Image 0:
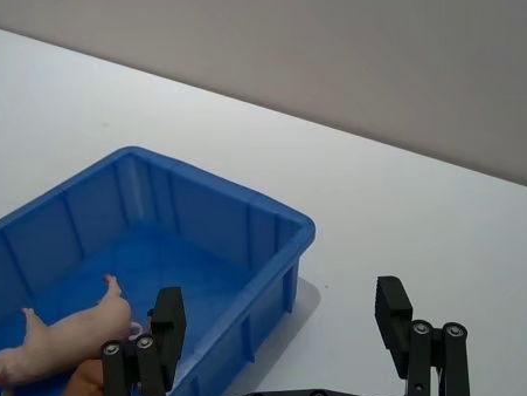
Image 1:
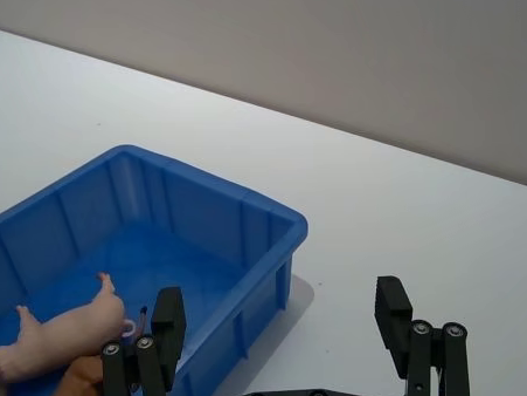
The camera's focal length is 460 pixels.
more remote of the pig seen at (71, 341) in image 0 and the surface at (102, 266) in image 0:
surface at (102, 266) in image 0
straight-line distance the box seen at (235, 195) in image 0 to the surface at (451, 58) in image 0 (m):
0.260
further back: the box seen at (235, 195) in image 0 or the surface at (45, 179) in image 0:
surface at (45, 179) in image 0
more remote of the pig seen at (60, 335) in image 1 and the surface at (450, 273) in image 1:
surface at (450, 273) in image 1
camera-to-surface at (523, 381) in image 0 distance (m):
0.288
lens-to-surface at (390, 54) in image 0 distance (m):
0.459
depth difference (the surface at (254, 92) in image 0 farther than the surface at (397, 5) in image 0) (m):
0.150
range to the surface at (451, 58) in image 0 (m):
0.428
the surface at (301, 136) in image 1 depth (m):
0.517
